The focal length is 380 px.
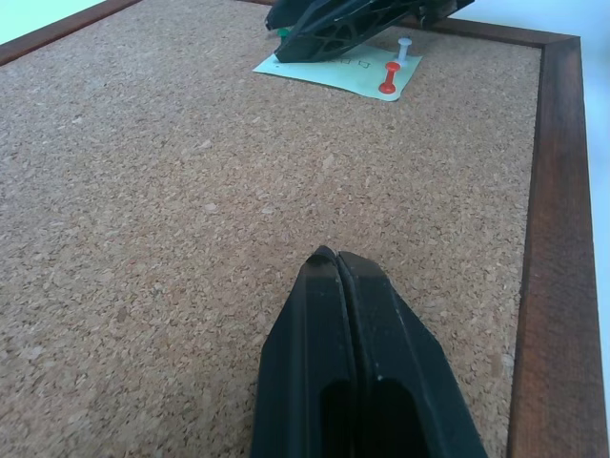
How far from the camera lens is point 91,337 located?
9.4cm

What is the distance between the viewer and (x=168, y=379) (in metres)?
0.088

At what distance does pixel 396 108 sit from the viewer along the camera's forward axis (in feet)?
0.544

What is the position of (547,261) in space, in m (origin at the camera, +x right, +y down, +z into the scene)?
(0.070, 0.008, 0.108)

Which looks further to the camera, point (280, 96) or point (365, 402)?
point (280, 96)

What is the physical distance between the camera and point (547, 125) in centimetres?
15.4

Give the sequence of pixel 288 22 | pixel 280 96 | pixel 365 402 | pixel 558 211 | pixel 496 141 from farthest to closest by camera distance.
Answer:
pixel 288 22 > pixel 280 96 > pixel 496 141 > pixel 558 211 > pixel 365 402

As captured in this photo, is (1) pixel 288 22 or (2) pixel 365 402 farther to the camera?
(1) pixel 288 22

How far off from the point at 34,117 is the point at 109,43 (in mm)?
79

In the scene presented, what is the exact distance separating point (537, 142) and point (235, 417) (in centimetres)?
14.8

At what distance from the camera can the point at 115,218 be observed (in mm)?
122

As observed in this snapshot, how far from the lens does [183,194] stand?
0.423ft

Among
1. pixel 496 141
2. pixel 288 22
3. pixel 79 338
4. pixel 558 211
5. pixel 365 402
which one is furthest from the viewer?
pixel 288 22

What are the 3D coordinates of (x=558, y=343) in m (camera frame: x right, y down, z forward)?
(0.062, 0.028, 0.092)

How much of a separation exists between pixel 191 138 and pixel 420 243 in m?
0.098

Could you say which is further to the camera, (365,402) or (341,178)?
(341,178)

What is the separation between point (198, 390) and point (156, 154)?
9.4 centimetres

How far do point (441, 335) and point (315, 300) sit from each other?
0.041 meters

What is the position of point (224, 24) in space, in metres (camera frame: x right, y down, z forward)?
(-0.051, -0.130, 0.231)

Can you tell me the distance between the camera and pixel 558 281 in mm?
104

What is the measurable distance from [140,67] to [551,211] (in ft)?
0.650

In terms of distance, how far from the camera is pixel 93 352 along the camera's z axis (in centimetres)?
9.2

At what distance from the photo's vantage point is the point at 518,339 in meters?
0.094
